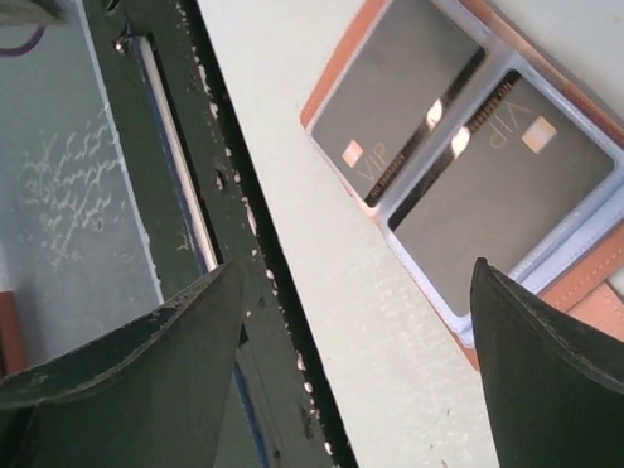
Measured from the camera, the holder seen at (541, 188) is 18.8 cm away.
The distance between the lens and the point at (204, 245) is 36.4 cm.
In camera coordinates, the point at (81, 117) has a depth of 48.6 cm.
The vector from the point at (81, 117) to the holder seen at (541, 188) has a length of 41.9 cm.
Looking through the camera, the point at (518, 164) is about 19.4 cm away.
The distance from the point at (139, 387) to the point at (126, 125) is 37.8 cm.
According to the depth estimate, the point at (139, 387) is 8.1 cm from the camera.
